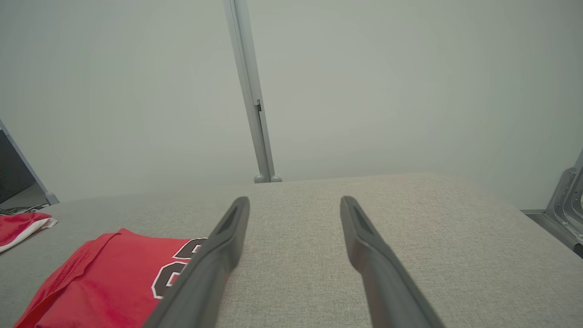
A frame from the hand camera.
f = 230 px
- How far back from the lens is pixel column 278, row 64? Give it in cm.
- roughly 67.1 cm
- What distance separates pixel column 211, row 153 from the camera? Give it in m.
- roughly 0.818 m
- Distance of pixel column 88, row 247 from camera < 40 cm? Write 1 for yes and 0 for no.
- 1
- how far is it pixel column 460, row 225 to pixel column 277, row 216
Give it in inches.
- roughly 10.6 in
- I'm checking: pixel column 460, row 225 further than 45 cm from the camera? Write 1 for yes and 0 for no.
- 0
